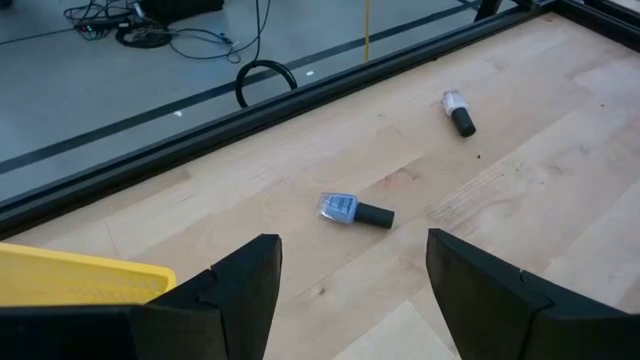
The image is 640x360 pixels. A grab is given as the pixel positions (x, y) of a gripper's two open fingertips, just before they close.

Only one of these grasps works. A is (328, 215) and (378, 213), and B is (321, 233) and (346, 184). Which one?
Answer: B

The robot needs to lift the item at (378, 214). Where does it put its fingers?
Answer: [[346, 235], [360, 194]]

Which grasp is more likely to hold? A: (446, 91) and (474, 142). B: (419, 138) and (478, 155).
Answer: A

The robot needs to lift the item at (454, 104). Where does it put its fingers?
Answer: [[437, 115], [475, 115]]

